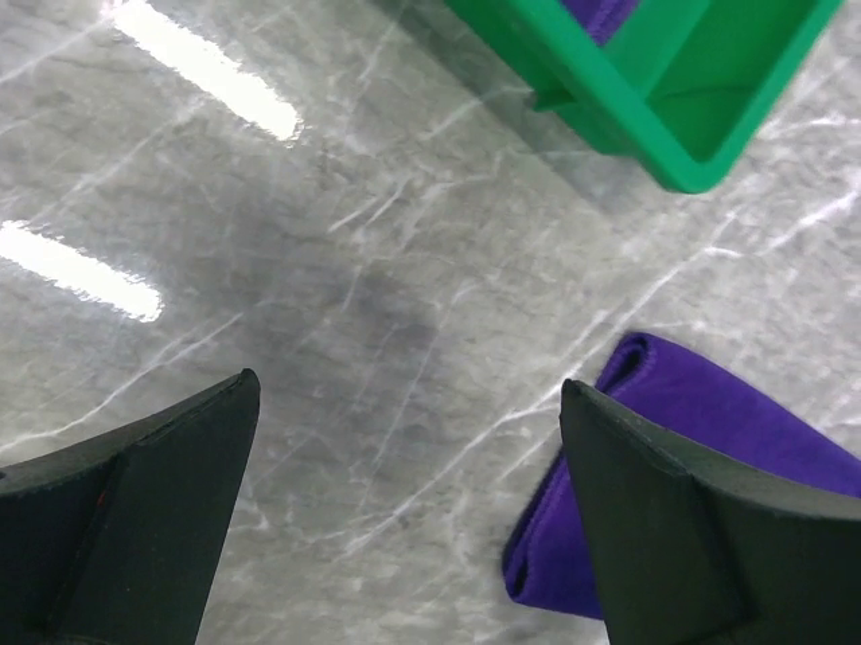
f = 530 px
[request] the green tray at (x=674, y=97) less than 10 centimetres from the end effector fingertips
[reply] no
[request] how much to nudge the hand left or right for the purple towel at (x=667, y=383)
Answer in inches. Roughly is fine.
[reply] Around 5 inches to the right.
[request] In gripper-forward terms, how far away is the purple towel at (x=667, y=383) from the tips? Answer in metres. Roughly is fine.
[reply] Estimated 0.08 metres.
